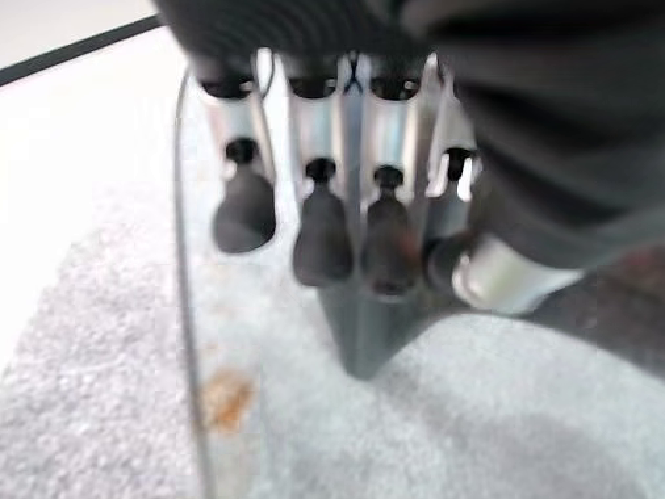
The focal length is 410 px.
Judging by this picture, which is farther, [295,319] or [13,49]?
[13,49]

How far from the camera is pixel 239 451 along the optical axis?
1.424ft

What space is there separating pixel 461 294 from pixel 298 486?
386 millimetres

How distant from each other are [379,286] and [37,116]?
1.00m

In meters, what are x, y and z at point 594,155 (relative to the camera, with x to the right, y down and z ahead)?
(0.031, -0.011, 0.048)

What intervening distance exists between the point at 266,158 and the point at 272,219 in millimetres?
21

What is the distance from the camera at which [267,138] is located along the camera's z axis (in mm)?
118

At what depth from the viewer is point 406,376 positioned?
47.9 centimetres

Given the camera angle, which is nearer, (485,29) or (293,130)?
(485,29)

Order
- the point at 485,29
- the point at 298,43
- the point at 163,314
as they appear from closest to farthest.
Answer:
the point at 485,29 → the point at 298,43 → the point at 163,314

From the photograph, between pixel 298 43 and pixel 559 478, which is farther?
pixel 559 478

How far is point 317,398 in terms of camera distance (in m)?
0.47

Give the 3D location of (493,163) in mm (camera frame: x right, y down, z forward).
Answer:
(26, -14, 66)

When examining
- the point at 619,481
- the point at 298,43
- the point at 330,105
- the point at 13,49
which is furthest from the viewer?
the point at 13,49

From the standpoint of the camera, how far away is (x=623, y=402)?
1.477ft

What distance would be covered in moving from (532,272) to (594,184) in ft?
0.12

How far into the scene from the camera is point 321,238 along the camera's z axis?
0.11m

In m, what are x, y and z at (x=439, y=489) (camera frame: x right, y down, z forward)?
(0.108, 0.241, 0.401)

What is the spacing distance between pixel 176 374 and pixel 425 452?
0.30 meters

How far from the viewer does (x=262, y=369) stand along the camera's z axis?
0.49m

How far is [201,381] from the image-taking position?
0.49 meters

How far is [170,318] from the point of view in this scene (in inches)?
21.78

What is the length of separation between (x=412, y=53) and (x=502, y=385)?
475 millimetres
